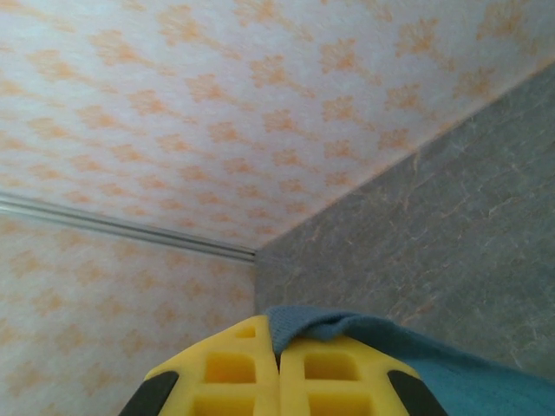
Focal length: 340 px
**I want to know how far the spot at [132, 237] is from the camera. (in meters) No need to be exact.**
It's about 0.83 meters away.

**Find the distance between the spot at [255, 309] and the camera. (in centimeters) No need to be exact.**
The depth is 89 centimeters.

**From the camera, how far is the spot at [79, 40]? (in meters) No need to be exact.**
Estimated at 0.41 meters.

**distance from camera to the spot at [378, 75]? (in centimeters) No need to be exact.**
Roughly 46 centimeters.

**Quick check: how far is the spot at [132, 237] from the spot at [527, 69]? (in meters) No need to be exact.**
Approximately 0.83 meters.

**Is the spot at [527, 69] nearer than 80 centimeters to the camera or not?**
yes

